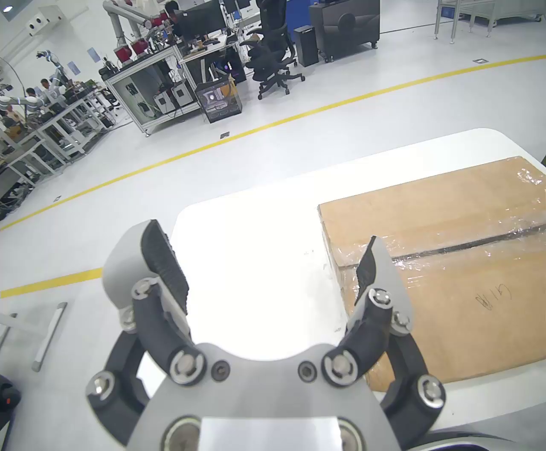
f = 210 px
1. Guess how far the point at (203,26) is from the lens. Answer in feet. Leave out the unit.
9
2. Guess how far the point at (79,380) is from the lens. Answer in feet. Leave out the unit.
3
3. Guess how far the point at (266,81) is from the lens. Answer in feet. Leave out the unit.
9
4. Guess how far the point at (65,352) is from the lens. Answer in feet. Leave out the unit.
4
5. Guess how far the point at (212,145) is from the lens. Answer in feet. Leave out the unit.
8
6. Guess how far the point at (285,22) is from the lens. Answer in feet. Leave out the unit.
8
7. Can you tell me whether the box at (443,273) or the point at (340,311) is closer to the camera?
box at (443,273)
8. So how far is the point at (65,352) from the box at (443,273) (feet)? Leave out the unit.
6
